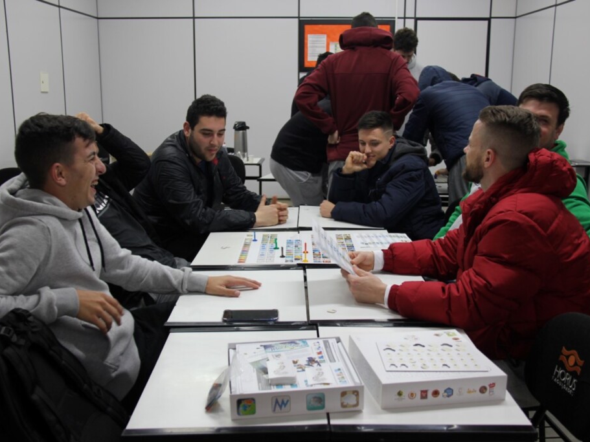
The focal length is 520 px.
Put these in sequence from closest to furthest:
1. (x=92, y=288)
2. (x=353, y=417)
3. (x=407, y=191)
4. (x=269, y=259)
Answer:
(x=353, y=417) < (x=92, y=288) < (x=269, y=259) < (x=407, y=191)

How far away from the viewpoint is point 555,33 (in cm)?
514

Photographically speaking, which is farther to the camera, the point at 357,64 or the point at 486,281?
the point at 357,64

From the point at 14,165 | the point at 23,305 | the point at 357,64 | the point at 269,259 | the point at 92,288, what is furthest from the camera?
the point at 14,165

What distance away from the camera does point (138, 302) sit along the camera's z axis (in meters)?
1.96

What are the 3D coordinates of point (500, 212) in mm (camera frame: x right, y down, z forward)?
(547, -22, 1406)

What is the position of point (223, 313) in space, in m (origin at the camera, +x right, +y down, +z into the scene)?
(-0.21, 0.27, 1.52)

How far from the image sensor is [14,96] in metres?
4.28

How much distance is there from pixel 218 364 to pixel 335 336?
0.29m

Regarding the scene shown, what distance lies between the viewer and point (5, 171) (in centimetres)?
366

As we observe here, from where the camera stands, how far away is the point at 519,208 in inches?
54.8

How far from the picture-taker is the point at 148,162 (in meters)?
2.63

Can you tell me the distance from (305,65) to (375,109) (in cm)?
320

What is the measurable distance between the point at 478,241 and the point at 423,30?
537cm

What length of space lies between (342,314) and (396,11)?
550 centimetres

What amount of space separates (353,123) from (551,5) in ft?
10.7

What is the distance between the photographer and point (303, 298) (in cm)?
163

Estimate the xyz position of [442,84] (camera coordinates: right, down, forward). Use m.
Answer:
(1.00, -0.92, 3.56)

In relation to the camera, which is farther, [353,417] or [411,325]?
[411,325]

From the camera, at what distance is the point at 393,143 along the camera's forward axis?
2.87 metres

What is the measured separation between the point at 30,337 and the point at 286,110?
5646mm

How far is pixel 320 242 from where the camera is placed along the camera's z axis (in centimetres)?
155

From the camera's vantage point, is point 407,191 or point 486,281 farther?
point 407,191
